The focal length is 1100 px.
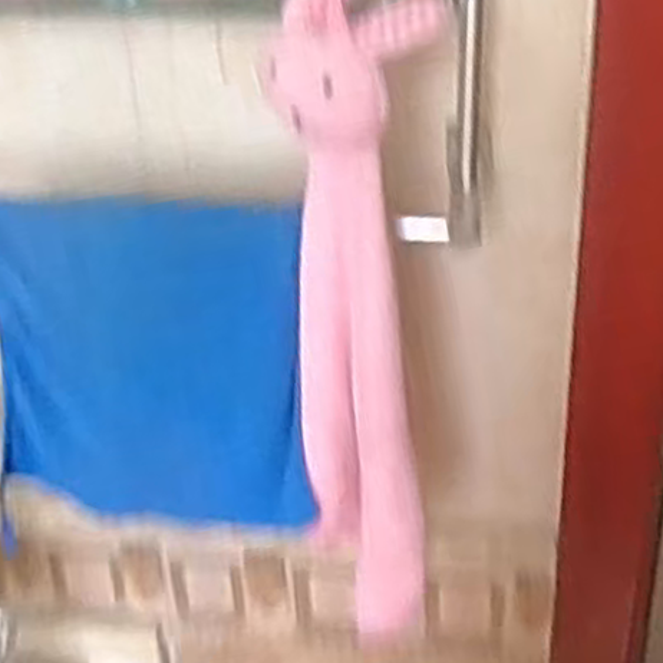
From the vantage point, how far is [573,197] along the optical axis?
2.145 feet

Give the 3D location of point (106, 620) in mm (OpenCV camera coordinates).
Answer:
(-186, 239, 908)

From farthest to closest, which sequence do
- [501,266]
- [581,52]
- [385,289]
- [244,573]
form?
[244,573] > [501,266] > [581,52] > [385,289]

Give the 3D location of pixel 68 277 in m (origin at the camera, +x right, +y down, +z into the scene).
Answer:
(-0.150, -0.030, 0.635)

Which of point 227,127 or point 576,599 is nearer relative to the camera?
point 227,127

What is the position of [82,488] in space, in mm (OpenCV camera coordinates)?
(-160, 101, 708)

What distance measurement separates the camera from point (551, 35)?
614mm

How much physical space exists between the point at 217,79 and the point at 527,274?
222 millimetres

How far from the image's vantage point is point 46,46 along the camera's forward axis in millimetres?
676

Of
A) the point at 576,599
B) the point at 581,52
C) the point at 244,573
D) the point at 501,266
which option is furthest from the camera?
the point at 244,573

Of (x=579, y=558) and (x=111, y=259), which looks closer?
(x=111, y=259)

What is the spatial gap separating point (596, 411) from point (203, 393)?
0.251 meters

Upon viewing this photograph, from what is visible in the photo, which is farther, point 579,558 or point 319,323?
point 579,558

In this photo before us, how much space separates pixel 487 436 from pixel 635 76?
28.0cm

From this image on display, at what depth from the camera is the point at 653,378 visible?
0.686 m

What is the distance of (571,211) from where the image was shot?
65.8cm

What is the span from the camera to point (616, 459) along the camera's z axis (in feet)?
2.351

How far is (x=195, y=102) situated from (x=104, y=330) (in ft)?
0.481

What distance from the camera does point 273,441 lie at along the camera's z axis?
2.143 feet

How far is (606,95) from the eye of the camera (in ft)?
1.994

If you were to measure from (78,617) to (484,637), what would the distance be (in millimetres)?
336

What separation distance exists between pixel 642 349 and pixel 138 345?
0.304 meters

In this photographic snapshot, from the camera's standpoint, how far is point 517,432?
0.769 m
